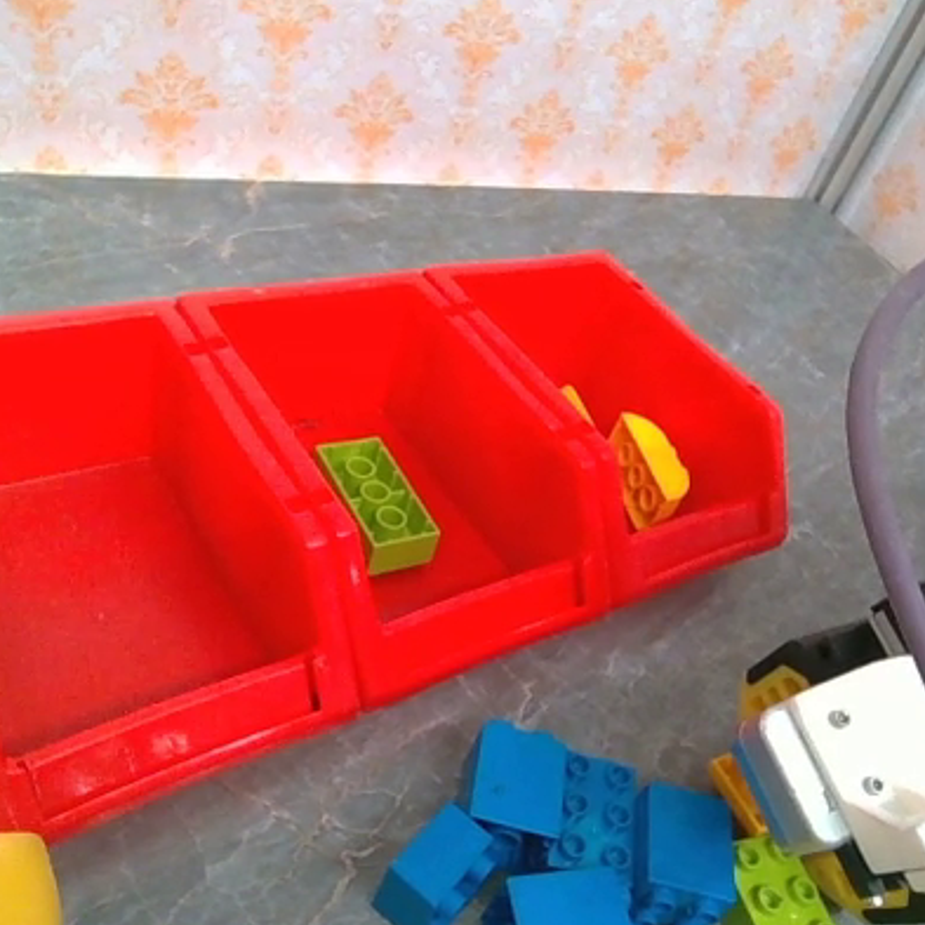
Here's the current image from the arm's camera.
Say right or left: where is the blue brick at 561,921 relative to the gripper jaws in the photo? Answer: Right
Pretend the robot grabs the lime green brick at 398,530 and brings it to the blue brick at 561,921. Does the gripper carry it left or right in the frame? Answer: Right
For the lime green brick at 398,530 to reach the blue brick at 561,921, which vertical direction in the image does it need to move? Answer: Down
